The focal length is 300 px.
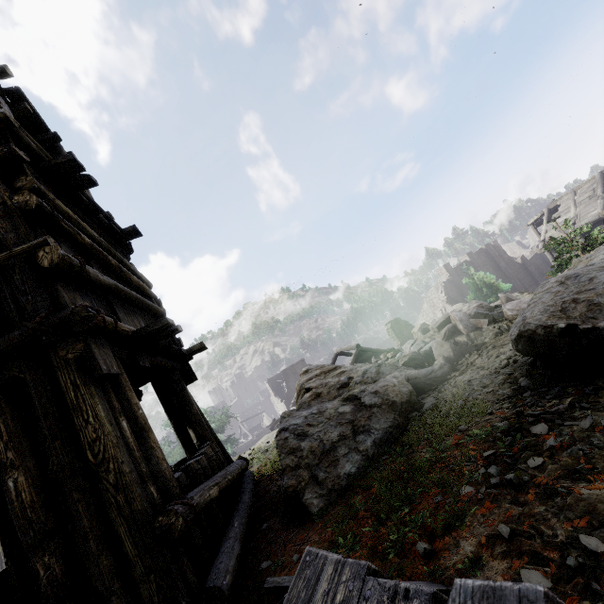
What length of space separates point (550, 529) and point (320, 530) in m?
2.04

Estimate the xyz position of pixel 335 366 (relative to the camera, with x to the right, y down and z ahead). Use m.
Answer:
(0.85, 1.64, 7.66)

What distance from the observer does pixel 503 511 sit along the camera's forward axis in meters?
1.99

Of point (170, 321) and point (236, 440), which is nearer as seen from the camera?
point (170, 321)

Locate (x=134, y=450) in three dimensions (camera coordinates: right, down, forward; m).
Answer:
(-1.58, 1.40, 2.84)

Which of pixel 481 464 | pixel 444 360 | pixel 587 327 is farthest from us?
pixel 444 360

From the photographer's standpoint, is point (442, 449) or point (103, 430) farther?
point (442, 449)

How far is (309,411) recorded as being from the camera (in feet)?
15.9

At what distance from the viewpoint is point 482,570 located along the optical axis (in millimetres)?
1690

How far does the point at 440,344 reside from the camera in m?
6.45

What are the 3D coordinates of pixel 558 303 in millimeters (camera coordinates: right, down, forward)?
(2698, 15, 3180)

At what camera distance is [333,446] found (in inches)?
161

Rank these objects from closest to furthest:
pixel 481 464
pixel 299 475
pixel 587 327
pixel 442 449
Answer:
pixel 481 464 → pixel 587 327 → pixel 442 449 → pixel 299 475

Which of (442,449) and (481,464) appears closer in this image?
(481,464)

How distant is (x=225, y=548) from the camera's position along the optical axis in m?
3.00

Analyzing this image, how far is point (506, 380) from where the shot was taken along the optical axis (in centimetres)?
392

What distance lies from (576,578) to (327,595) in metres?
1.20

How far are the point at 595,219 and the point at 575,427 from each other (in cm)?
3088

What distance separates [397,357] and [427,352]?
63.7 inches

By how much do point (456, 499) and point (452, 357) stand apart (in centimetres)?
430

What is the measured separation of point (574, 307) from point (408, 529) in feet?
8.74

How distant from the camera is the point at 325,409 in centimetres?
482

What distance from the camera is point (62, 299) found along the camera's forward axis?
2912mm
